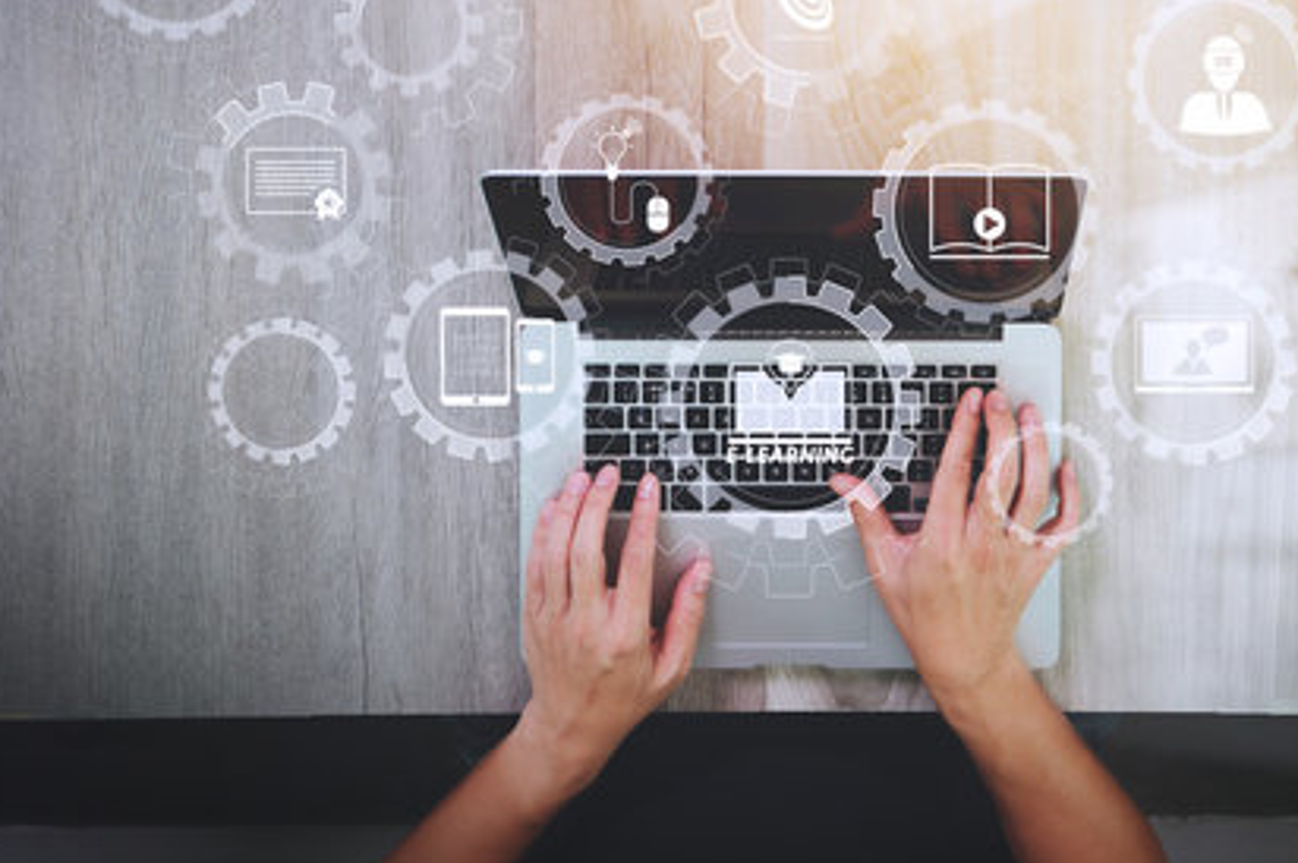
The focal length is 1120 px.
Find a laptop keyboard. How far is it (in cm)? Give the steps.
Position in the image: (710, 429)
Opposite edges: (584, 442), (993, 385)
Size in pixels = sqrt((993 - 584)^2 + (442 - 385)^2) = 413 px
Actual size: about 26.6 cm
Depth = focal length * actual size / size in pixels = 1120 * 26.6 / 413 = 72.1 cm
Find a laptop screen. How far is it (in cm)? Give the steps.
Position in the image: (798, 237)
Opposite edges: (502, 237), (1069, 244)
Size in pixels = sqrt((1069 - 502)^2 + (244 - 237)^2) = 567 px
Actual size: about 36.3 cm
Depth = focal length * actual size / size in pixels = 1120 * 36.3 / 567 = 71.7 cm
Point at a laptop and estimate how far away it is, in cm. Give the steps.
Position in the image: (779, 370)
Opposite edges: (515, 376), (1056, 370)
Size in pixels = sqrt((1056 - 515)^2 + (376 - 370)^2) = 541 px
Actual size: about 34.8 cm
Depth = focal length * actual size / size in pixels = 1120 * 34.8 / 541 = 72.0 cm
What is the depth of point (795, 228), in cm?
71.8
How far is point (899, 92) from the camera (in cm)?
74.9
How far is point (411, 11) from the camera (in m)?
0.753
